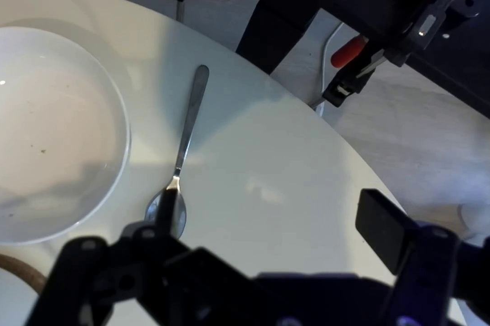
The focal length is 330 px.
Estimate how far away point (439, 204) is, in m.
1.225
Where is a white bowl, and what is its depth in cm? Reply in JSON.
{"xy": [8, 149], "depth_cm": 31.0}
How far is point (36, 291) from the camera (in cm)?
30.1
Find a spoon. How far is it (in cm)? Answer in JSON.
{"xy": [183, 151], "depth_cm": 33.7}
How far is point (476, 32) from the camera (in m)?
0.287
